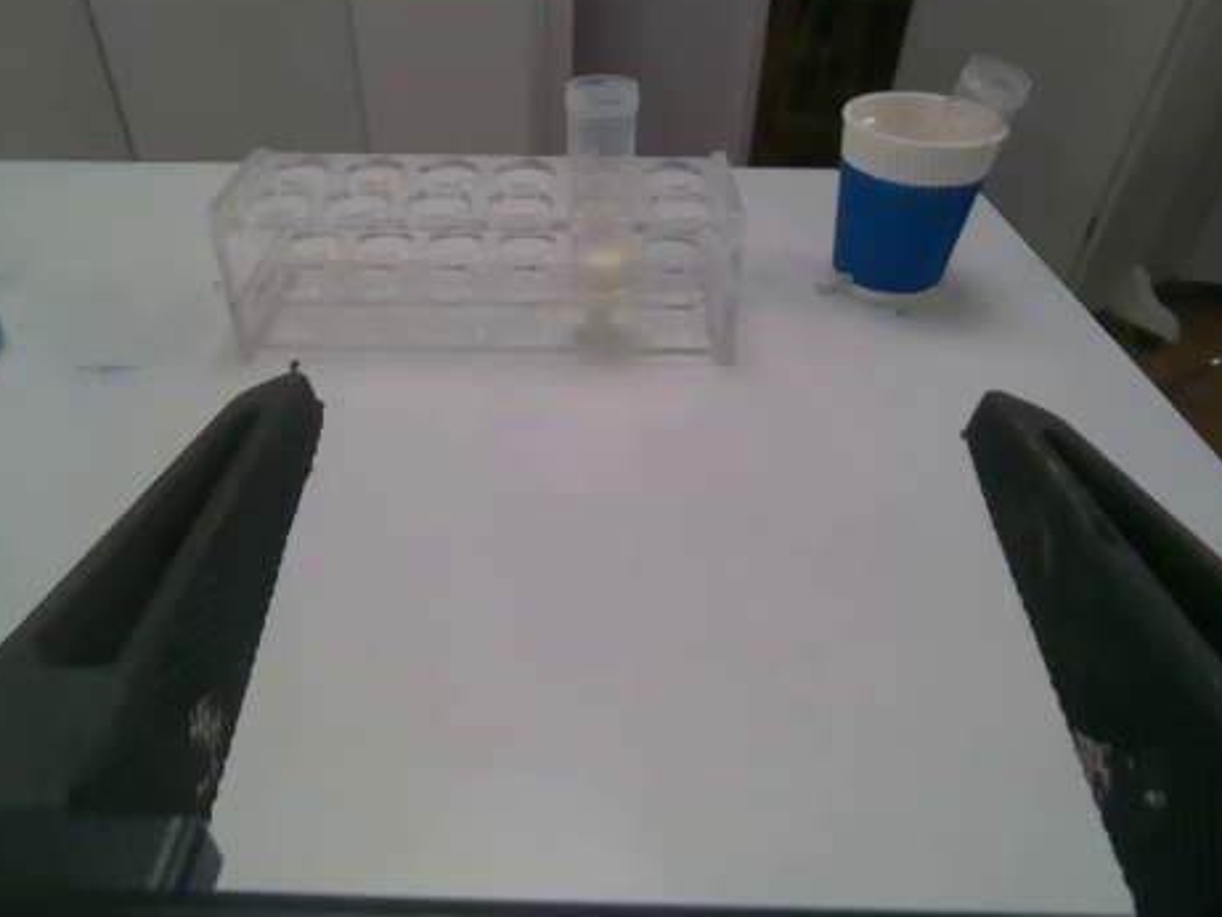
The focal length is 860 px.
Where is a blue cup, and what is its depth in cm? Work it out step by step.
Pixel: (923, 139)
Edges: (912, 293), (927, 95)
Size in the image = sqrt((927 - 912)^2 + (293 - 95)^2) = 199 px
Physical size: about 10.2 cm
Depth = focal length * physical size / size in the image = 860 * 10.2 / 199 = 44.1 cm
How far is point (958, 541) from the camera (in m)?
0.324
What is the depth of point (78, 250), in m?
0.506
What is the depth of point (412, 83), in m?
1.229
